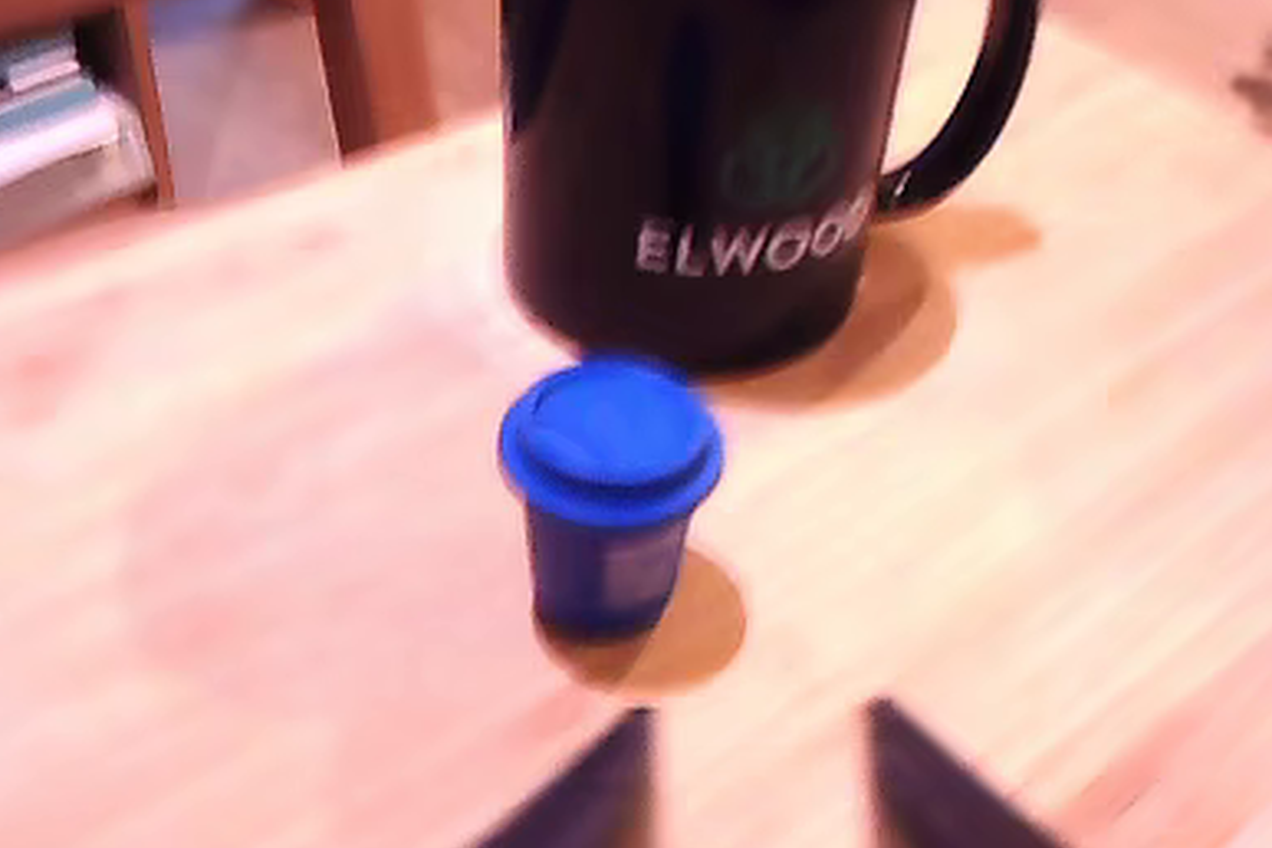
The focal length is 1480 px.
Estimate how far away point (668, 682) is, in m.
0.253
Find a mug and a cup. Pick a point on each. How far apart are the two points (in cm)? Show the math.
Mug: pixel (757, 185), depth ≈ 27.9 cm
Cup: pixel (609, 448), depth ≈ 23.2 cm
Offset in the image plane ≈ 5.5 cm
Depth offset = 27.9 − 23.2 = 4.7 cm
Distance = √(offset in the image plane² + depth offset²) = √(5.5² + 4.7²) = 7.2 cm
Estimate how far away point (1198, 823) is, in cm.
24.2
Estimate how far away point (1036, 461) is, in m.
0.301
